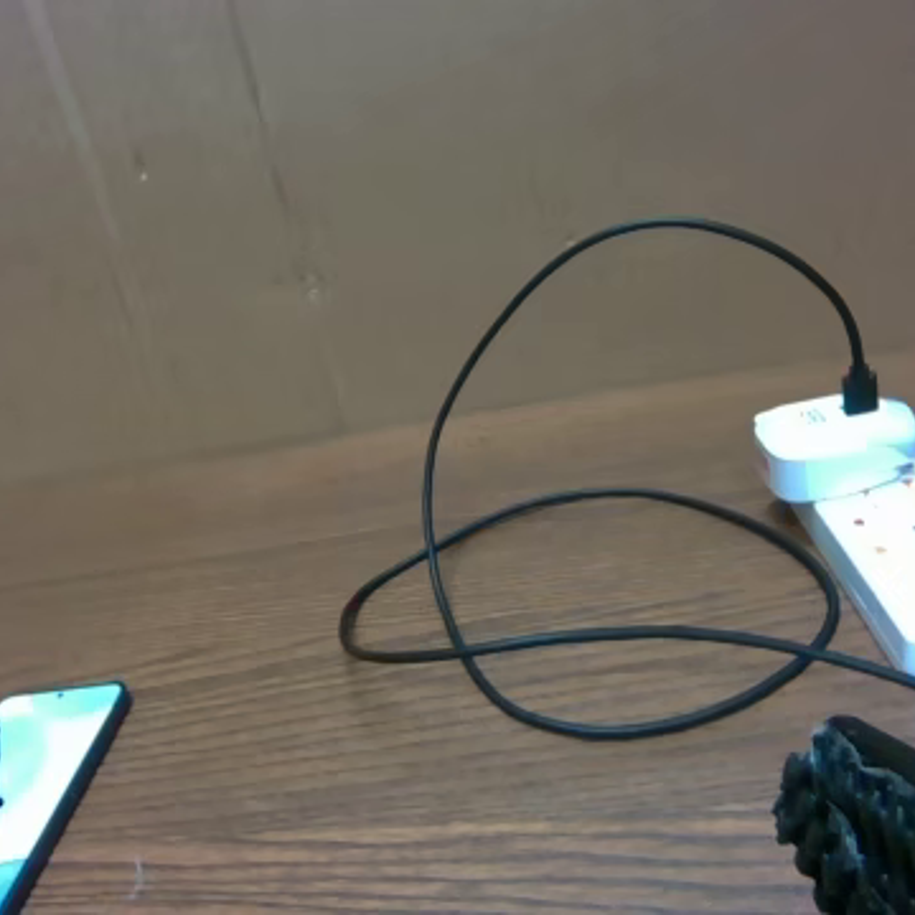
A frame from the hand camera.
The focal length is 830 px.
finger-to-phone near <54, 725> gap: 360 mm
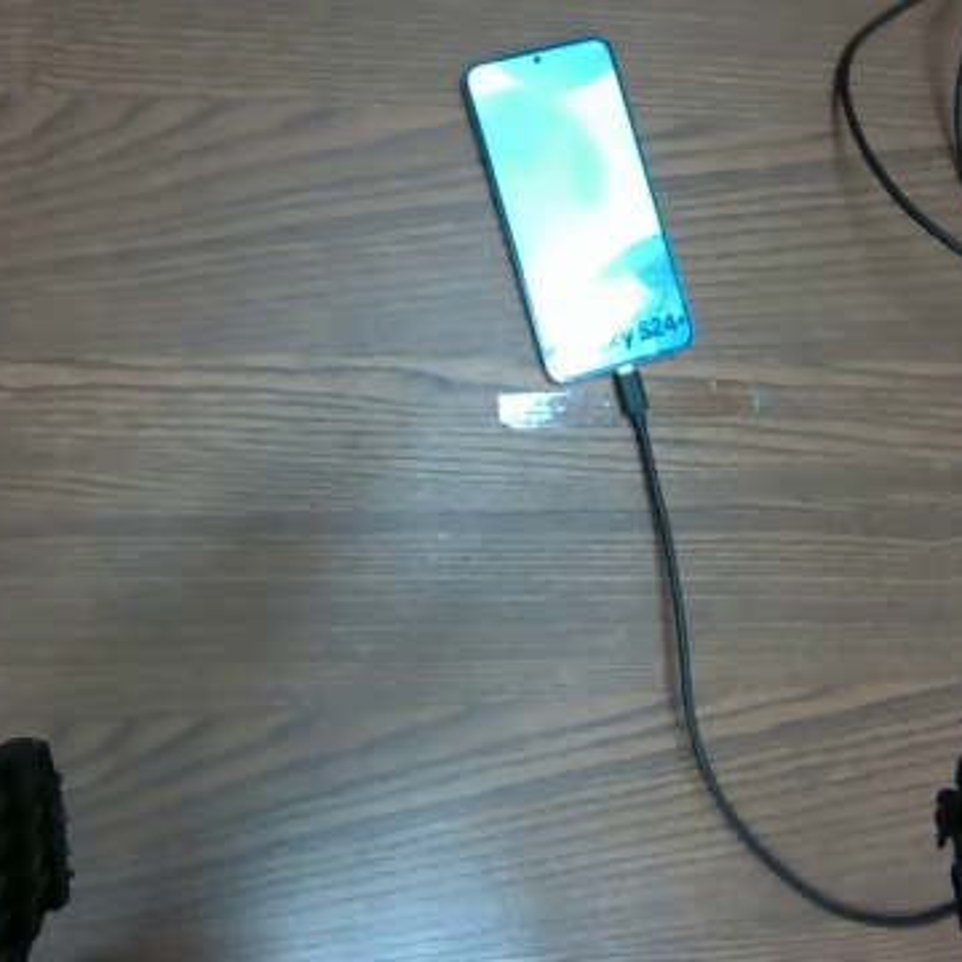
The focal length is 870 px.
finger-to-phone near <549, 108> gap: 384 mm
